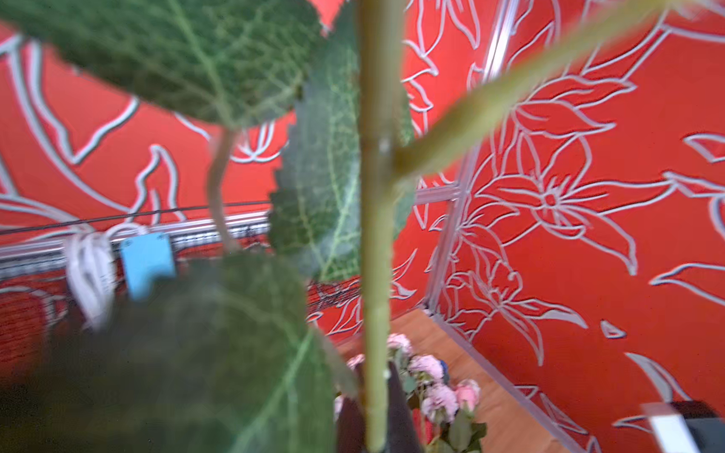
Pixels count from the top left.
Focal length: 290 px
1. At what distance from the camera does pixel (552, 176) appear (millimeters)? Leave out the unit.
642
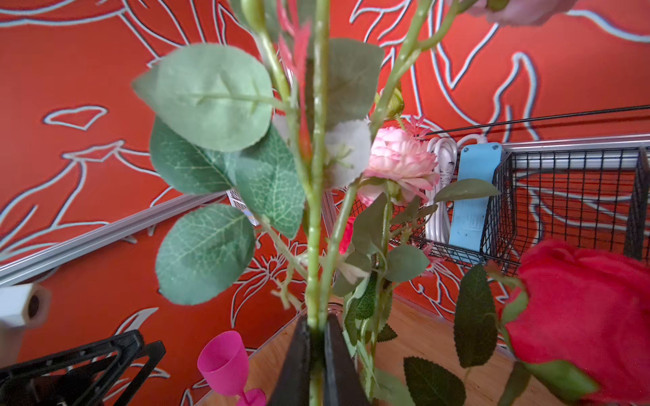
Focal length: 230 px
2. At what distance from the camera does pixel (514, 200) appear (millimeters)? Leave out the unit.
373
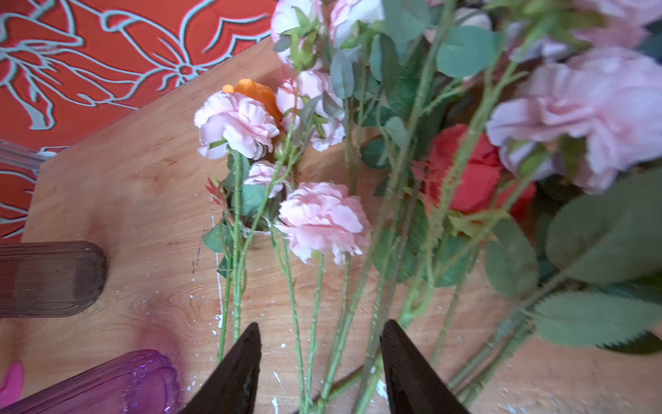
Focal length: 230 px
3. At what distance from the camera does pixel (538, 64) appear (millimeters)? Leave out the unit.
140
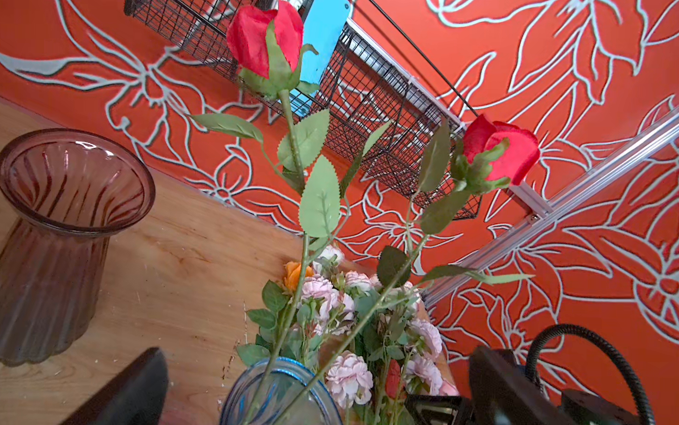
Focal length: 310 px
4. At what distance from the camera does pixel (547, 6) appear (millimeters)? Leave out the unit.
504
